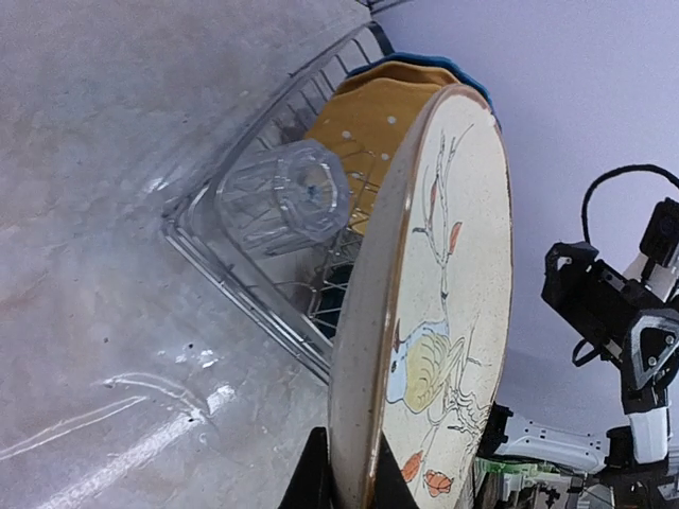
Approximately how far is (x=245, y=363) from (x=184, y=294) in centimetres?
8.8

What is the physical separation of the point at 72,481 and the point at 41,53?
0.974 ft

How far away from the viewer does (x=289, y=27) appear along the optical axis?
39.5 cm

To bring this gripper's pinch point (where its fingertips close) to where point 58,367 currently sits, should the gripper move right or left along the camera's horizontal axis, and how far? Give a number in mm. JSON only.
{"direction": "left", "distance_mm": 183}

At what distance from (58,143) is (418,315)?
0.807 ft

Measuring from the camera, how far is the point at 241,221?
22.6 centimetres

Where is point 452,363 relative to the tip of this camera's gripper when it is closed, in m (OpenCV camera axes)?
(0.053, 0.001, 0.076)

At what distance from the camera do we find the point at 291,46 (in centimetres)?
39.9

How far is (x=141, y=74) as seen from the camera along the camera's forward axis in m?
0.246

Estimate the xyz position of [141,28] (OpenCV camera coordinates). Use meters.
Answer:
(-0.165, -0.189, 0.241)

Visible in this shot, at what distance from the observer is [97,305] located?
216 mm

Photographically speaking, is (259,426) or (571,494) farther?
(571,494)

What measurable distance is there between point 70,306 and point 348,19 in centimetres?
54.6

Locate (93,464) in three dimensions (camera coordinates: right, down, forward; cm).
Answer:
(-17.2, 14.6, 19.2)

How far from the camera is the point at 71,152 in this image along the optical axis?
20.3 centimetres

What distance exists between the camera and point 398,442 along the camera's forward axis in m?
0.137

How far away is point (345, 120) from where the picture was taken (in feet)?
1.098

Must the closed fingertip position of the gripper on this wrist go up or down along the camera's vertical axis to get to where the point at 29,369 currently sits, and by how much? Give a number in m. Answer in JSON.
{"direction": "down", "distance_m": 0.021}

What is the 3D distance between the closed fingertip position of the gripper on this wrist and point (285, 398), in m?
0.284

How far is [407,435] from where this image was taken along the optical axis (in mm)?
144

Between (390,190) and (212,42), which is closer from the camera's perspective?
(390,190)

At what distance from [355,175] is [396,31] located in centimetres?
44.8

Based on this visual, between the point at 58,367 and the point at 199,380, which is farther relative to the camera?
the point at 199,380

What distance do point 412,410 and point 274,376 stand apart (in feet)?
0.751

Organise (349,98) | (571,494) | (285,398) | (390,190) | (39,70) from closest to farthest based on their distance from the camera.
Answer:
1. (390,190)
2. (39,70)
3. (349,98)
4. (285,398)
5. (571,494)

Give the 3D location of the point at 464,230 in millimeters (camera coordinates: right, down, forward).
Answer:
(55, -11, 160)

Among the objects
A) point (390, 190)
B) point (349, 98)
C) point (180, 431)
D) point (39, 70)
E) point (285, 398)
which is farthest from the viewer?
point (285, 398)
